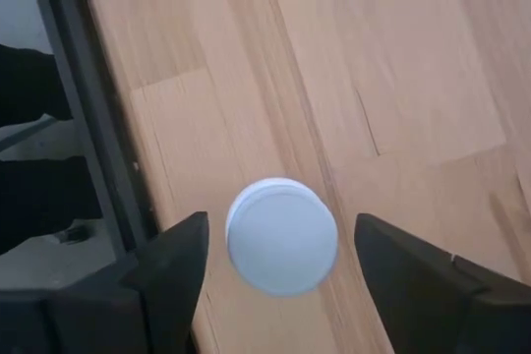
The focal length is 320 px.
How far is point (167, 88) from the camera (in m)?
0.173
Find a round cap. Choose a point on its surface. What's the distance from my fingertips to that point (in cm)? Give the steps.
Where the fingertips would meet: pixel (282, 231), depth ≈ 10.9 cm
Round cap: pixel (282, 230), depth ≈ 9.8 cm
Ahead = object depth − fingertip depth = 9.8 − 10.9 = -1.1 cm
Right of the fingertips ≈ -0.1 cm
Down from the fingertips ≈ -0.2 cm
Distance = √(ahead² + right² + down²) = √((-1.1)² + (-0.1)² + (-0.2)²) = 1.1 cm
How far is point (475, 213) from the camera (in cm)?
16.6
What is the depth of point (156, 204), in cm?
17.3
